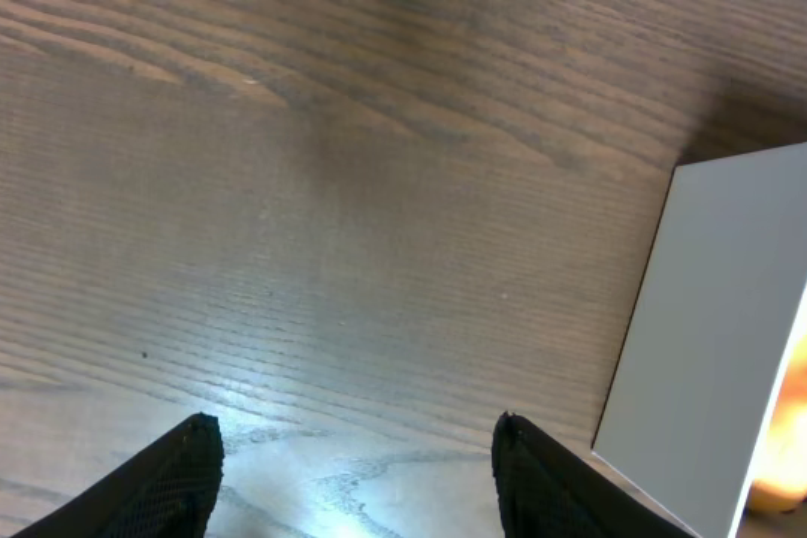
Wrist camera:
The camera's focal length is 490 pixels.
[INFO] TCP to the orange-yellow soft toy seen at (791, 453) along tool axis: 13.4 centimeters
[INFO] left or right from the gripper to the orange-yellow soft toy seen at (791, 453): right
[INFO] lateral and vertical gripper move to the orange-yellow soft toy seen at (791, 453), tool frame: right by 25.6 centimeters / down by 14.7 centimeters
